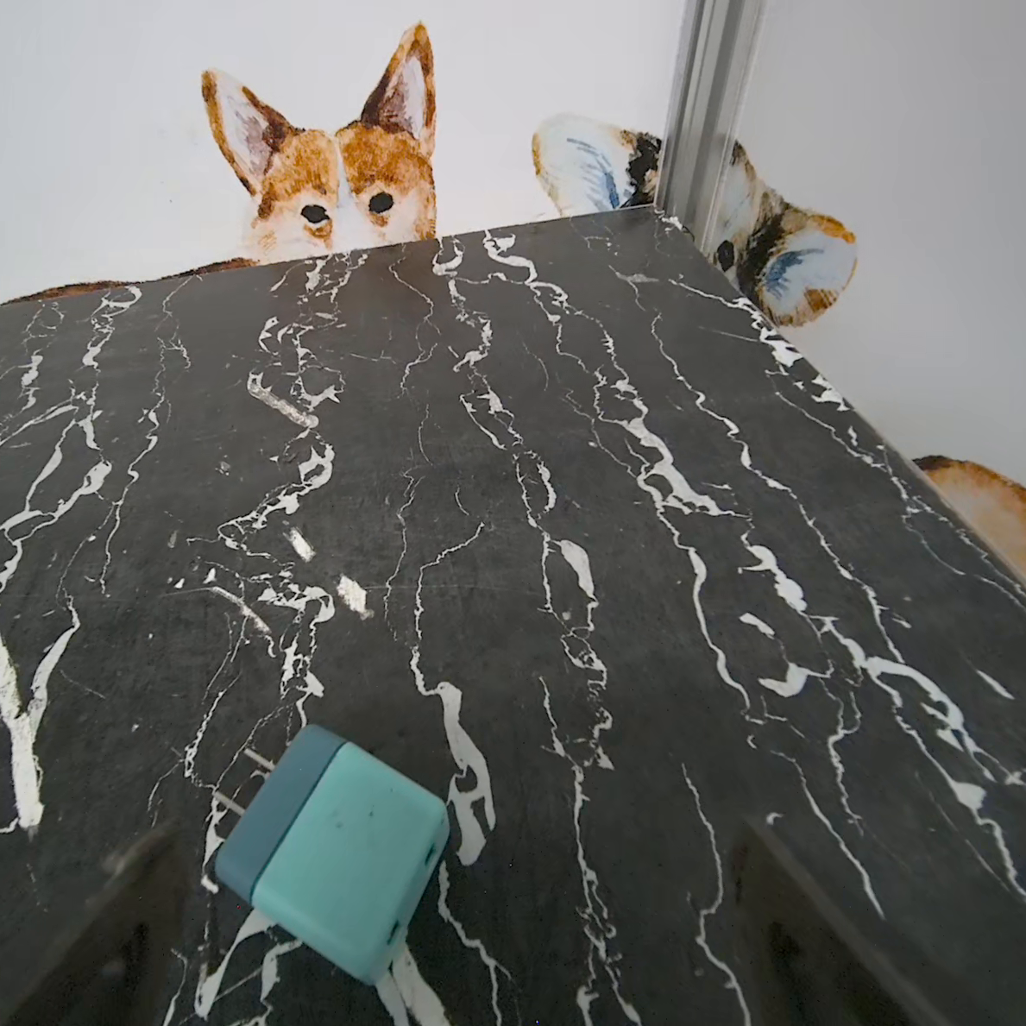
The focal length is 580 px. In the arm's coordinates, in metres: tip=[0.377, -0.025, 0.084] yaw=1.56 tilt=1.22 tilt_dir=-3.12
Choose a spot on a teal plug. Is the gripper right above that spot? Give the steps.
Teal plug: pixel (331, 850)
Going straight down, the gripper lands at: (483, 950)
Error right in the picture ≈ -0.036 m
Error up in the picture ≈ 0.016 m
Picture right, in the arm's axes = (cos(yaw), sin(yaw)) = (cos(1.56), sin(1.56)) = (0.011, 1.000)
Picture up, in the arm's axes = (-sin(yaw), cos(yaw)) = (-1.000, 0.011)
Move = error right × picture right + error up × picture up = -0.036 × (0.011, 1.000) + 0.016 × (-1.000, 0.011) = (-0.016, -0.036) m
Target = tip + move = (0.377, -0.025) + (-0.016, -0.036) = (0.361, -0.061) m
Length of the move = √((-0.016)² + (-0.036)²) = 0.039 m
Lined up (within 0.02 m)? 0.039 ≥ 0.02, so no
